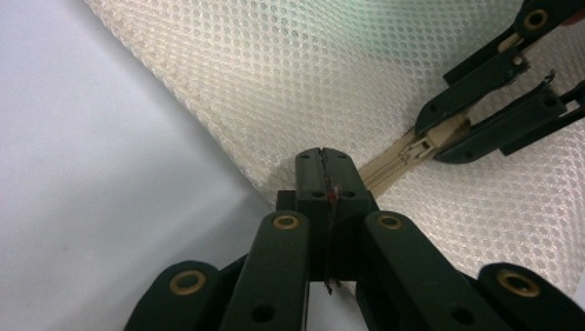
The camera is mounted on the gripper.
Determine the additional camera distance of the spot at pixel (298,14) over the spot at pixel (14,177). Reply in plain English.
The range offset of the spot at pixel (298,14) beyond the spot at pixel (14,177) is 0.038 meters.
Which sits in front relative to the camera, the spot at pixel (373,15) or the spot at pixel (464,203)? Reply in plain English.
Between the spot at pixel (373,15) and the spot at pixel (464,203), the one that comes first in depth is the spot at pixel (464,203).
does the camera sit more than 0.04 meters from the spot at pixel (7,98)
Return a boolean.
true
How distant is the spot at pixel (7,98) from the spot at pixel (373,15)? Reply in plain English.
Going straight from the spot at pixel (373,15) to the spot at pixel (7,98) covers 0.159 meters.
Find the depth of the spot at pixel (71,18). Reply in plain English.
In camera coordinates, the spot at pixel (71,18) has a depth of 0.126 meters.
